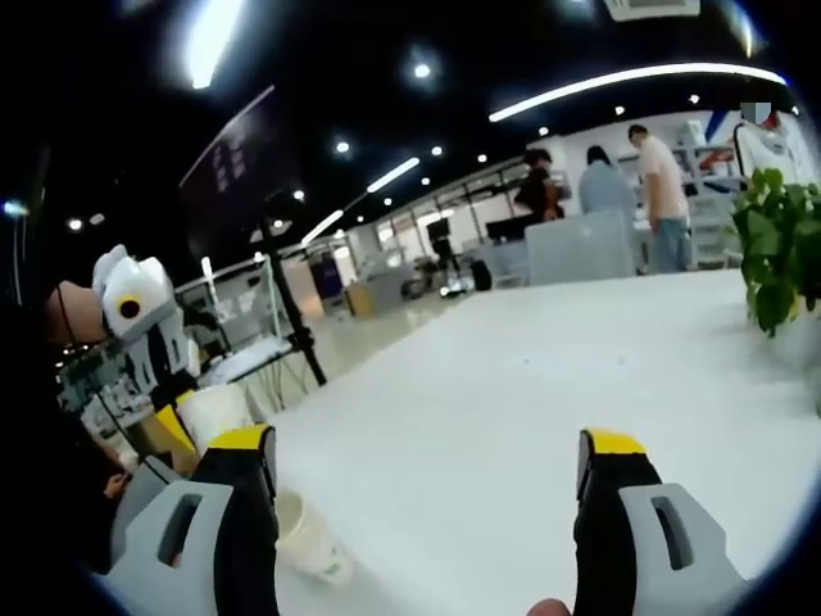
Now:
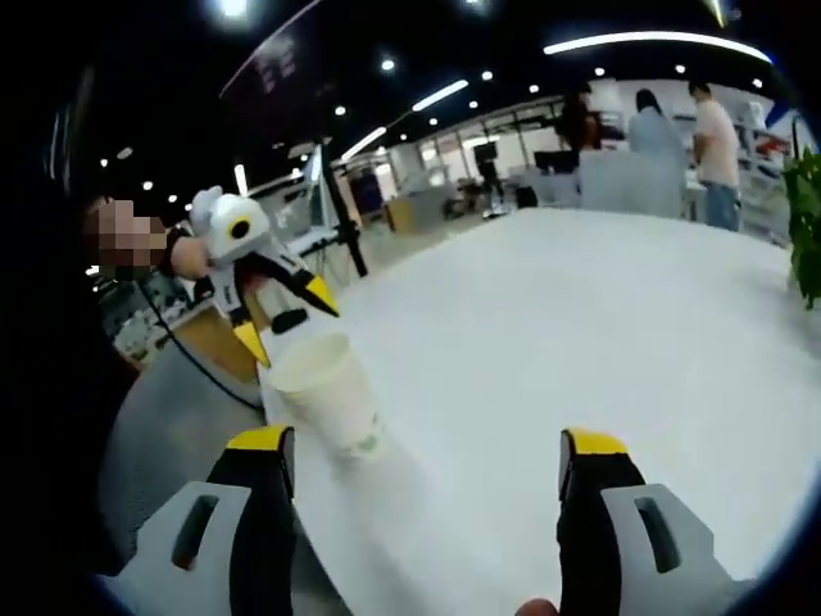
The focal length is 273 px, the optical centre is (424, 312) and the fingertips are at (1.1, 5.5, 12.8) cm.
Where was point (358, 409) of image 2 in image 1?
[320, 549]
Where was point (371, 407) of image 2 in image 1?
[330, 545]
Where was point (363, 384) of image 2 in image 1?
[322, 529]
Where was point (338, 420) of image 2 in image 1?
[303, 557]
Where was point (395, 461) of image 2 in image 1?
[364, 584]
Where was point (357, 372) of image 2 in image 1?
[315, 523]
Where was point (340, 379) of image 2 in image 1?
[298, 531]
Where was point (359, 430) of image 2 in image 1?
[324, 562]
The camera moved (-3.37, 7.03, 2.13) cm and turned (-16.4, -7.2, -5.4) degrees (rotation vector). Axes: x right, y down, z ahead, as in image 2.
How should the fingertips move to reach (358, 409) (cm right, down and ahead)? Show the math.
In image 1: (320, 549)
Lens distortion: too large to triangulate
Depth by eye ≈ 19.5 cm
Right of the camera ≈ -5.0 cm
Down from the camera ≈ 7.4 cm
From the fingertips = (right, down, depth) − fingertips = (-5.0, 7.4, 19.5) − (1.1, 5.5, 12.8) = (-6.1, 1.9, 6.7) cm
Between the fingers? no
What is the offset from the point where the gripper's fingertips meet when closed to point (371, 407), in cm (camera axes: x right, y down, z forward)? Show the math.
In image 1: (330, 545)
Lens distortion: too large to triangulate
Depth by eye ≈ 20.8 cm
Right of the camera ≈ -4.3 cm
Down from the camera ≈ 7.7 cm
From the fingertips = (right, down, depth) − fingertips = (-4.3, 7.7, 20.8) − (1.1, 5.5, 12.8) = (-5.4, 2.2, 8.0) cm
Between the fingers? no
